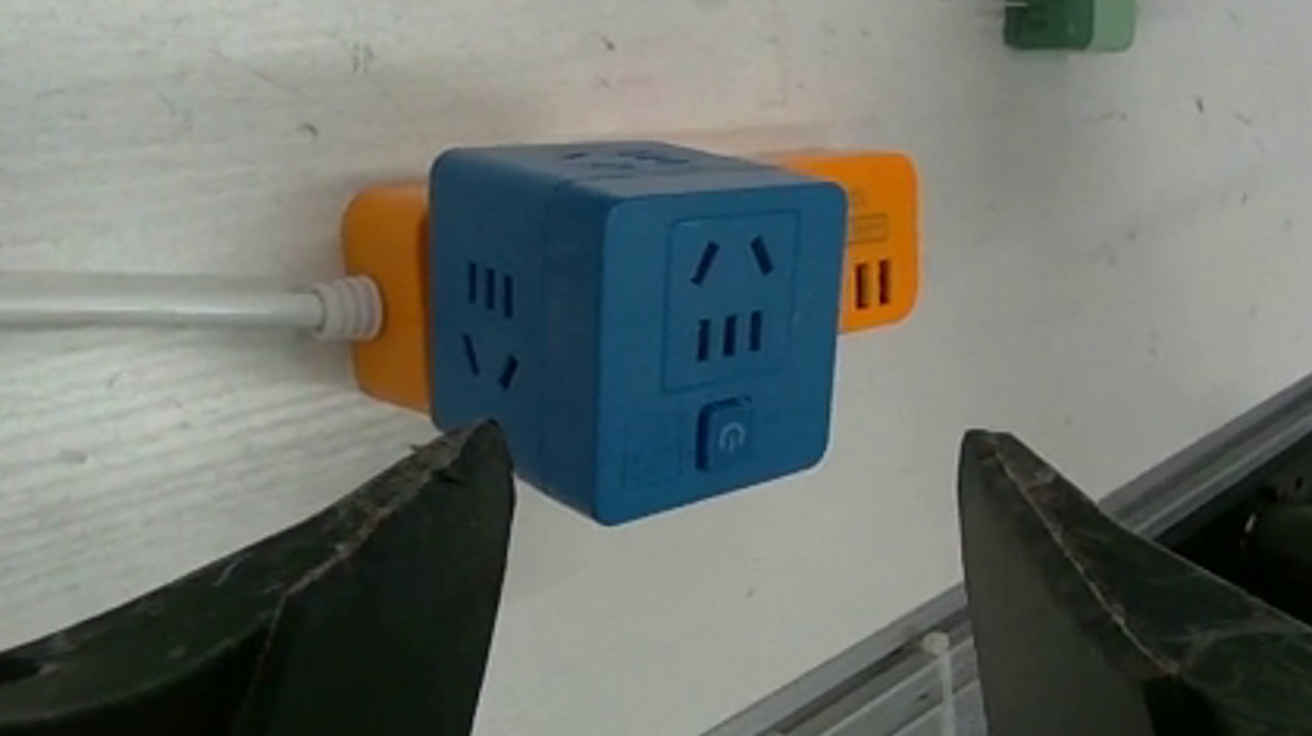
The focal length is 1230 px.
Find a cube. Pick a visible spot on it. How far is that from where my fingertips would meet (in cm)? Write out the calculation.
Where the fingertips would meet: at (730, 457), depth ≈ 14.9 cm
Cube: at (637, 324), depth ≈ 21.1 cm
Forward = object depth − fingertip depth = 21.1 − 14.9 = 6.2 cm
Right of the fingertips ≈ -1.8 cm
Down from the fingertips ≈ -1.6 cm
Distance = √(forward² + right² + down²) = √(6.2² + (-1.8)² + (-1.6)²) = 6.7 cm
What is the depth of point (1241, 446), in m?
0.594
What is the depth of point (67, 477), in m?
0.236
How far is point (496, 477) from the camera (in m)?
0.147
